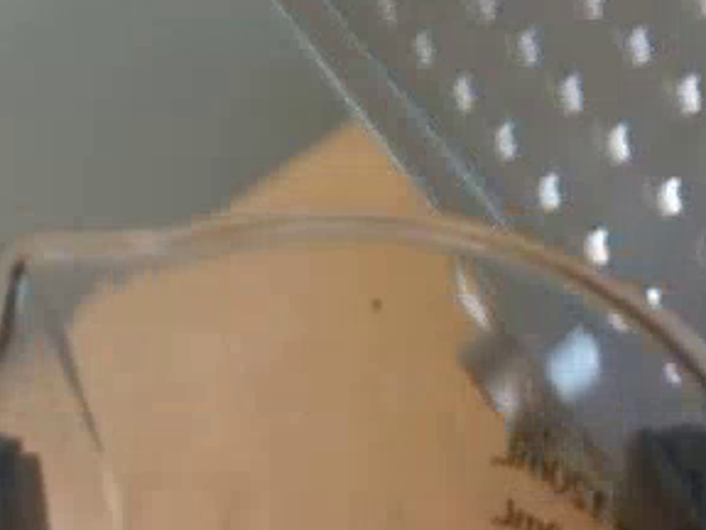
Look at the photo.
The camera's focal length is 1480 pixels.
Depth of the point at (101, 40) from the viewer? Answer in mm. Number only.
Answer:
1194
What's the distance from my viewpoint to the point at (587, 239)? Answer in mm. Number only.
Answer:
307
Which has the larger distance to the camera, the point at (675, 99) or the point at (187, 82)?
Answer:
point at (187, 82)
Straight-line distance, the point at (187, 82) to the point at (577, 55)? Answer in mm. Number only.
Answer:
958
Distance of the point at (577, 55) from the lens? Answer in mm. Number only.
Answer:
329
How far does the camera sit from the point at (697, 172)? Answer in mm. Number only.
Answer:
304
